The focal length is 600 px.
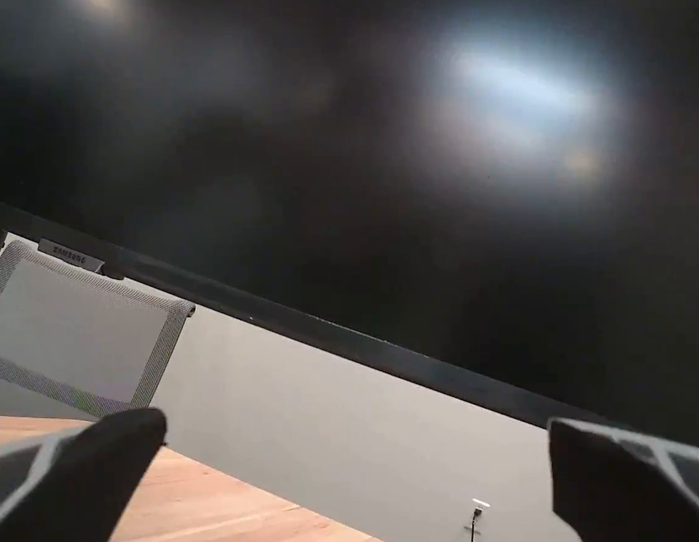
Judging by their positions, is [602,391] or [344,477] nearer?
[602,391]

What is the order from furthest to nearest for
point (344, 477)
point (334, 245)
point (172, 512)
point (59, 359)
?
point (344, 477) → point (59, 359) → point (172, 512) → point (334, 245)

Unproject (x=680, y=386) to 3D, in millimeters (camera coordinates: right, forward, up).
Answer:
(153, 265, -53)

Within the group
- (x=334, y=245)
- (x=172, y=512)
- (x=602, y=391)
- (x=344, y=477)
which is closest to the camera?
(x=602, y=391)

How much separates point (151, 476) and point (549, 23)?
62.7 centimetres

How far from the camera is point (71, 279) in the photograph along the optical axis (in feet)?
4.242

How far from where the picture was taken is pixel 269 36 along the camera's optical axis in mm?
326

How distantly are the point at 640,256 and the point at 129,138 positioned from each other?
0.274 metres

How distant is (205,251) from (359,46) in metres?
0.137

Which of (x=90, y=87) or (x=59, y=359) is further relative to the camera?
(x=59, y=359)

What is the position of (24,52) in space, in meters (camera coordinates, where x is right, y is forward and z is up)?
(-0.198, 0.347, 0.133)

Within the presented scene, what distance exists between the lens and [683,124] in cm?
28.6

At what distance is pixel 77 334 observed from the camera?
1.253 m

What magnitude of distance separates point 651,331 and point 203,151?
9.55 inches

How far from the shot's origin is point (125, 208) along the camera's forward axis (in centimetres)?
31.8

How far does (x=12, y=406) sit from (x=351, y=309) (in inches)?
46.85

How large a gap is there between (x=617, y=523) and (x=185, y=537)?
0.536 m

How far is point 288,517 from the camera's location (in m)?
0.713

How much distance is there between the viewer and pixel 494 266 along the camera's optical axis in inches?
11.30

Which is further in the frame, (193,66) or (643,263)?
(193,66)

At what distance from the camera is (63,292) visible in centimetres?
128.4

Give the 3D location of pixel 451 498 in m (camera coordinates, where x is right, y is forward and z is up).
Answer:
(0.424, 2.446, -0.942)

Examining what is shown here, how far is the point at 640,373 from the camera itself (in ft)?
0.883
